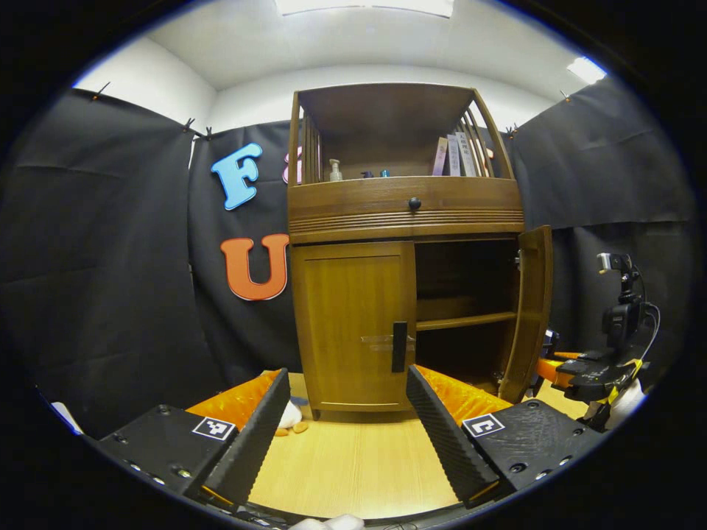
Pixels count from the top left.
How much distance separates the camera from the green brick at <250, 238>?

No green brick in view, so I can't say.

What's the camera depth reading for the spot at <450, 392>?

Roughly 102 millimeters.

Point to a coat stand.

I don't see any coat stand in this image.

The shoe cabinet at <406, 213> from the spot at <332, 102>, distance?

Approximately 463 millimeters.

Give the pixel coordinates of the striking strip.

No striking strip in view, so I can't say.

